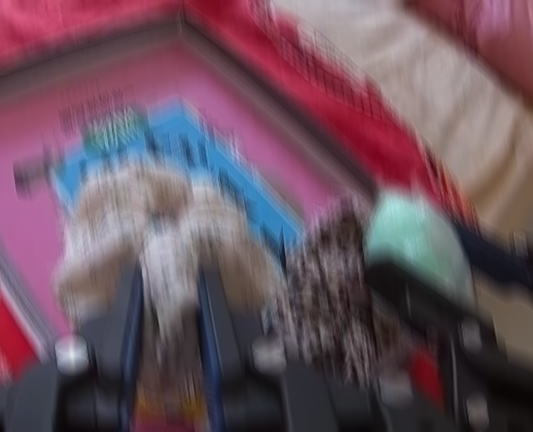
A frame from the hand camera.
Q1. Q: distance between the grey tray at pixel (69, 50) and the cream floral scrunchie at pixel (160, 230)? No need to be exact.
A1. 8 in

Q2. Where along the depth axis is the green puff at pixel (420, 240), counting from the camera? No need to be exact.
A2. 6 in

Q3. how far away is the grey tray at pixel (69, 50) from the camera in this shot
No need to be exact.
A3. 10 in

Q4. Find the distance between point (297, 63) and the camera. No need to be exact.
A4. 14 in

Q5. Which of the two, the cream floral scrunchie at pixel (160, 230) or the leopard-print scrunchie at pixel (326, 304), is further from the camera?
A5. The leopard-print scrunchie

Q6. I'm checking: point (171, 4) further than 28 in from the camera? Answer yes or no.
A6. No

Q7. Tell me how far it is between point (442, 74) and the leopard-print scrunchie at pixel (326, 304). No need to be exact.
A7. 16 in

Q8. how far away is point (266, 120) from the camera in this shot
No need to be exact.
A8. 13 in

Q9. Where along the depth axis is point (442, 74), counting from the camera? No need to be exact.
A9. 19 in

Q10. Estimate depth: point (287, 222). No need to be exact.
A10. 11 in

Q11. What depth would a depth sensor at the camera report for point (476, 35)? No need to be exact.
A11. 22 in

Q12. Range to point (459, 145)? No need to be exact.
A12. 16 in

